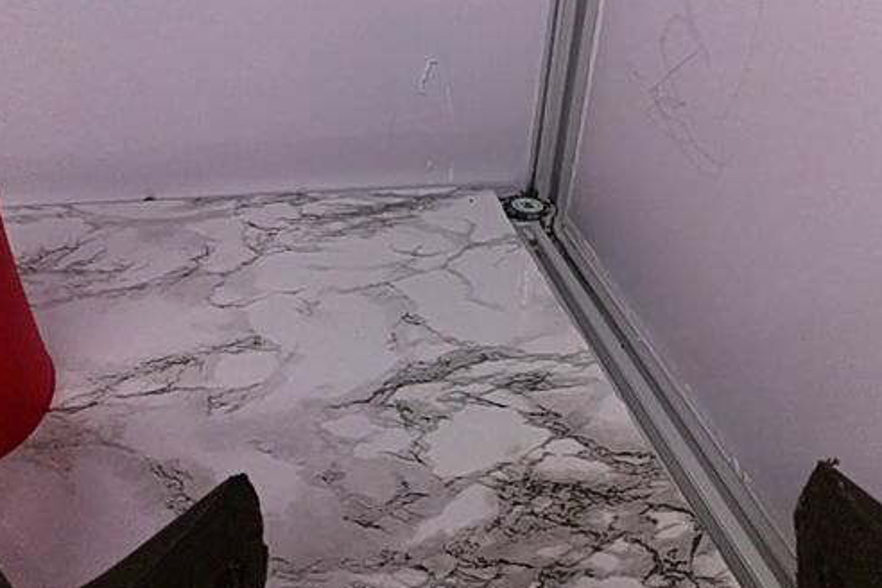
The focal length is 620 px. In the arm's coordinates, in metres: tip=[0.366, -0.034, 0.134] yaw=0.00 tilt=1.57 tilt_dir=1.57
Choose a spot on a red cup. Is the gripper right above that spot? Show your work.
Red cup: at (8, 359)
Going straight down, the gripper lands: below the image
Gap right in the image ≈ -0.222 m
Gap up in the image ≈ 0.092 m
Image right, in the arm's axes = (cos(yaw), sin(yaw)) = (cos(0.00), sin(0.00)) = (1.000, 0.000)
Image up, in the arm's axes = (-sin(yaw), cos(yaw)) = (0.000, 1.000)
Move = gap right × image right + gap up × image up = -0.222 × (1.000, 0.000) + 0.092 × (0.000, 1.000) = (-0.222, 0.092) m
Target = tip + move = (0.366, -0.034) + (-0.222, 0.092) = (0.144, 0.058) m
Length of the move = √((-0.222)² + 0.092²) = 0.240 m
Lined up (within 0.02 m)? 0.240 ≥ 0.02, so no
